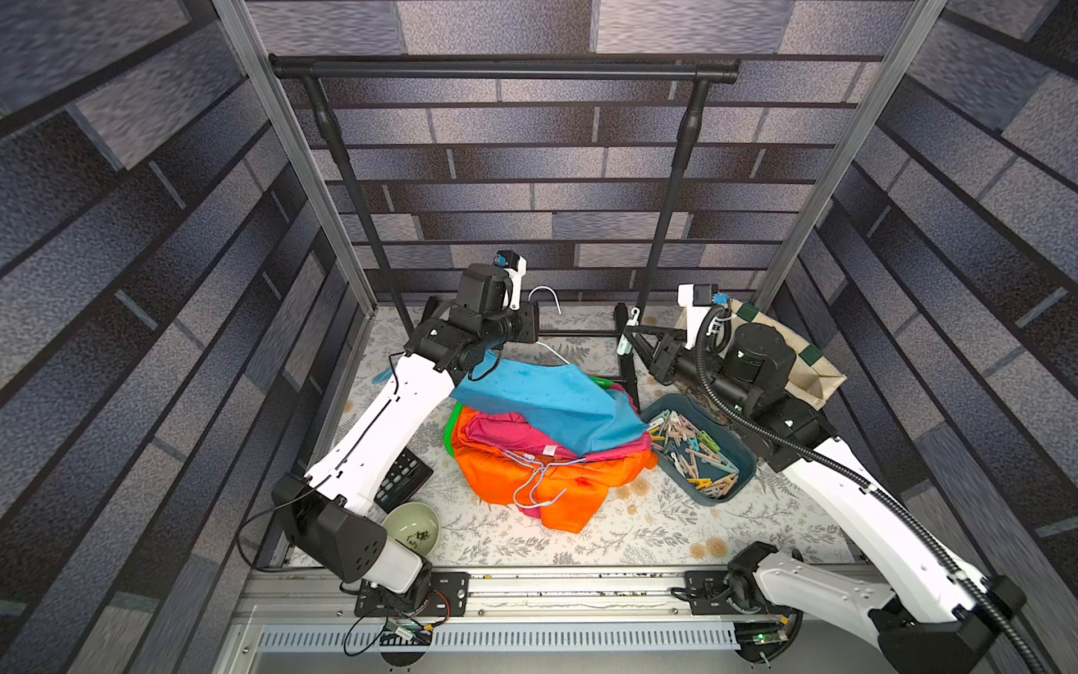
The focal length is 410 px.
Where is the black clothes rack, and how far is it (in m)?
(698, 77), 0.570 m
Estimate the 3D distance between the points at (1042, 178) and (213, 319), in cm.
124.1
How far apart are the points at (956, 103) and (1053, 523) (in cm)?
64.3
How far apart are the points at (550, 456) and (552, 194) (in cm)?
62.5
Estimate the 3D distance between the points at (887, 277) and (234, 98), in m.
1.272
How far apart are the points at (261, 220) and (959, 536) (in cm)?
136.1
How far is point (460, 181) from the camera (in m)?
0.977
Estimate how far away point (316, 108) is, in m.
0.618
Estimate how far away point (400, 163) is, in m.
0.935
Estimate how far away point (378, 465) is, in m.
0.445
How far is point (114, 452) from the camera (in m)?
0.524
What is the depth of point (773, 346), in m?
0.478
